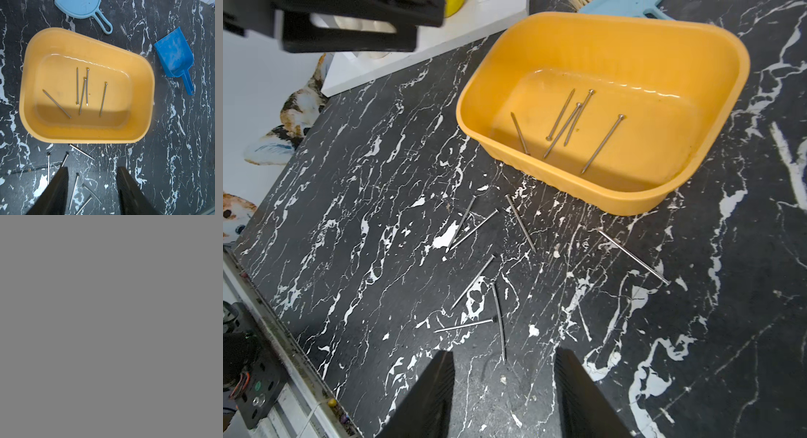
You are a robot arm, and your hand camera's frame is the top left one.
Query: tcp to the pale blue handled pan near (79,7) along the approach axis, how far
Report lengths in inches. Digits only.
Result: 9.7
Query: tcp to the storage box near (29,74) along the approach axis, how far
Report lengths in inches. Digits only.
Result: 4.7
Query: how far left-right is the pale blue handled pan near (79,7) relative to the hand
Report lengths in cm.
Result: left: 2.8
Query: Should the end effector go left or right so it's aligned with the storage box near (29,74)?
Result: left
